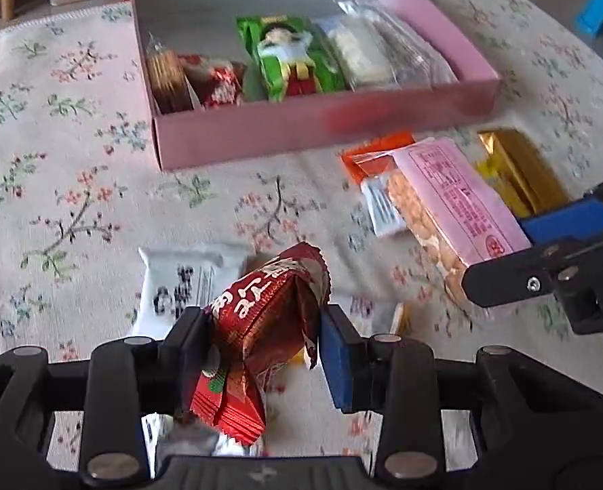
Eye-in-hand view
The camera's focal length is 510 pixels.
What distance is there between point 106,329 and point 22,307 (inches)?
2.0
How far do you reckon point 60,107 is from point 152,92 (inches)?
3.8
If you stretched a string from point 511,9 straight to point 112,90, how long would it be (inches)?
17.5
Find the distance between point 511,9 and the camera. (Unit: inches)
19.7
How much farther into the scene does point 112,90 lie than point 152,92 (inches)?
2.3
